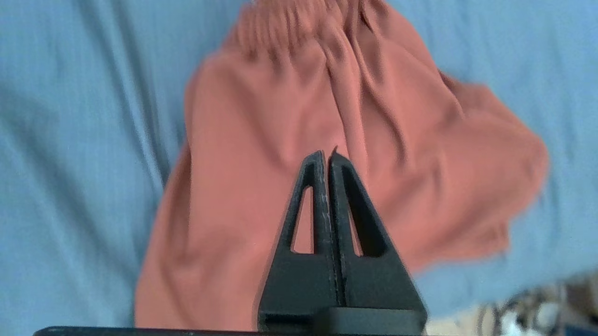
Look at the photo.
Estimate the distance between the camera and the spot at pixel (238, 114).
a. 26.1 cm
b. 18.1 cm
c. 12.6 cm
Answer: a.
What's the z-distance of the cloth near (261, 140) from the camera?
a. 13.7 cm
b. 26.6 cm
c. 51.7 cm
Answer: b.
Looking at this photo, what's the depth of the spot at pixel (290, 129)?
a. 5.8 cm
b. 2.7 cm
c. 26.6 cm
d. 12.4 cm
Answer: c.
camera to the spot at pixel (594, 224) distance pls
a. 78.1 cm
b. 44.3 cm
Answer: b.
Find the distance between the spot at pixel (63, 303) and the camera.
a. 71.0 cm
b. 42.0 cm
c. 120.2 cm
d. 24.8 cm
Answer: d.
